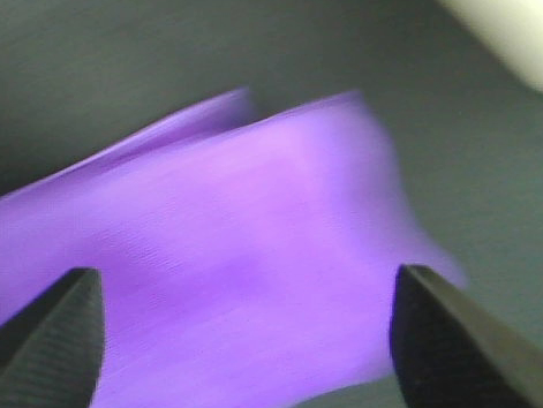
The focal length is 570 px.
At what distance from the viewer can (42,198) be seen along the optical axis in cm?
23.0

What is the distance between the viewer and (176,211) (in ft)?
0.82

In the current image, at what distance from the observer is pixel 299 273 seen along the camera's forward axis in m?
0.26

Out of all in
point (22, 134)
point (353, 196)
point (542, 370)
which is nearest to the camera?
point (542, 370)

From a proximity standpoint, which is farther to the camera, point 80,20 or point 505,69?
point 505,69

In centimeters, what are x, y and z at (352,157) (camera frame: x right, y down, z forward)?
(4.1, -2.4, 28.8)

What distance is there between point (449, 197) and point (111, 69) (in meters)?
0.18

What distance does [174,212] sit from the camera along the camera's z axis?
249mm

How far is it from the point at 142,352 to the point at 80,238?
52 mm

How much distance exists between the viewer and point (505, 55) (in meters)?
0.34

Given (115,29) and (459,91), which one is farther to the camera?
(459,91)

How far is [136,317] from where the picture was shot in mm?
234

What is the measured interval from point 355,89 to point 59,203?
159 mm

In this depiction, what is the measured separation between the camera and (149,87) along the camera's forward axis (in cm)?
25.8

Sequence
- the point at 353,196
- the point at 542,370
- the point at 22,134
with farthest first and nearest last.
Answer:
the point at 353,196 → the point at 22,134 → the point at 542,370

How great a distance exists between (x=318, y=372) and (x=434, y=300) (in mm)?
166

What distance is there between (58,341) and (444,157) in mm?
254

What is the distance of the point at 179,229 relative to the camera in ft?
0.81

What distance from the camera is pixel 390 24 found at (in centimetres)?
31.5

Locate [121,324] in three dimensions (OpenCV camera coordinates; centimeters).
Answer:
(-6.0, 4.8, 23.1)

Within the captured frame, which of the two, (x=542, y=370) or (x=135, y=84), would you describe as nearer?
(x=542, y=370)

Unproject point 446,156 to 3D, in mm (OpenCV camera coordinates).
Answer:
(94, -26, 310)

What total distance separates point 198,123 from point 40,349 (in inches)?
7.29
